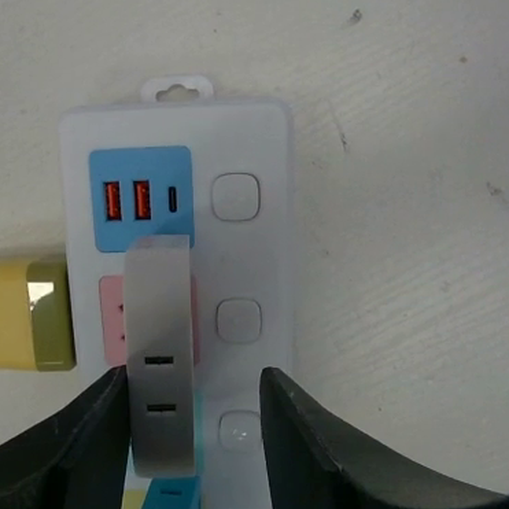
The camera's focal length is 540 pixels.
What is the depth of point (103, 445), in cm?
10.6
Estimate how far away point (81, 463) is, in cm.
8.6
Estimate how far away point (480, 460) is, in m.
0.22
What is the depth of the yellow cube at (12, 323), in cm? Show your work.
Real span ≈ 4.0 cm
Edge pixels: (7, 258), (17, 368)
Span in pixels = √((17 - 7)² + (368 - 258)²) = 110 px
Distance = focal length × real span / span in pixels = 540 × 4.0 / 110 = 19.6 cm
